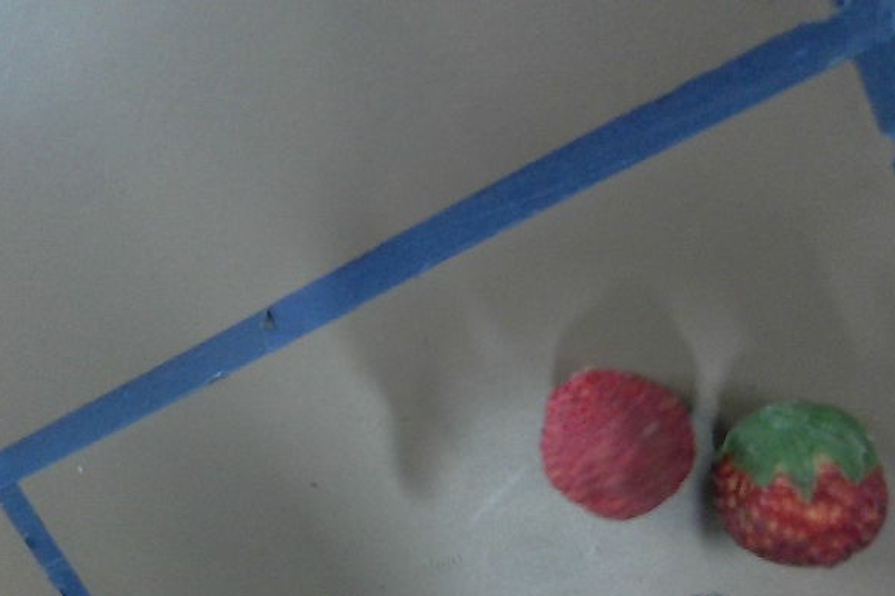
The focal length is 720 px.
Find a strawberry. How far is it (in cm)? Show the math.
Pixel: (798, 473)
Edge pixels: (800, 402), (800, 564)
Apparent size = 564 - 402 = 162 px
Real size ≈ 3.0 cm
Distance from the camera = focal length * real size / apparent size = 720 * 3.0 / 162 = 13.3 cm
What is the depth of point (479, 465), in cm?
17.0
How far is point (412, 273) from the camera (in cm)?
16.0
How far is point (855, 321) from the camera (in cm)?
14.5
